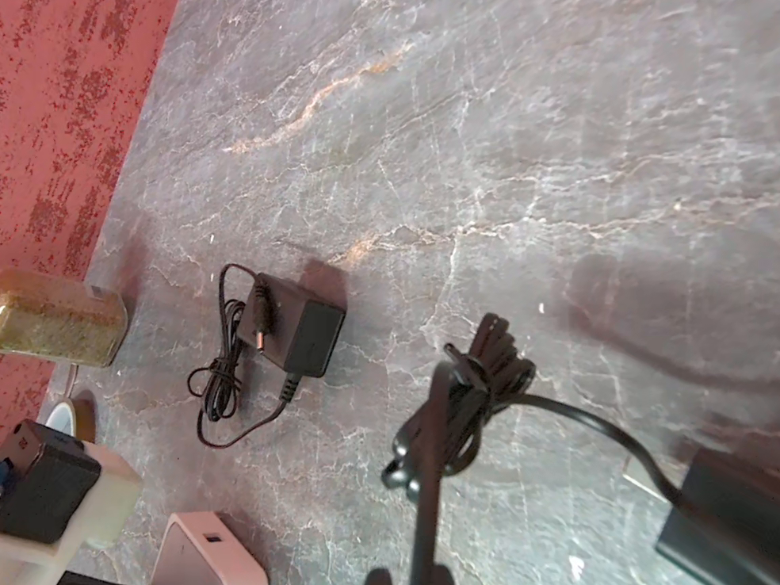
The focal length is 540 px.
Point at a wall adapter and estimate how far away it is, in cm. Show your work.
Position in the image: (290, 325)
Edges: (245, 310), (335, 344)
Size in the image = √((335 - 245)² + (344 - 310)²) = 96 px
Actual size ≈ 4.6 cm
Depth = focal length × actual size / size in the image = 540 × 4.6 / 96 = 25.9 cm
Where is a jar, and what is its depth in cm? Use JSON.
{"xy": [36, 315], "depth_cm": 39.1}
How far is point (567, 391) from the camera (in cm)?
18.2
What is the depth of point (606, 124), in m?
0.20
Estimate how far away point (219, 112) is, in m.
0.42
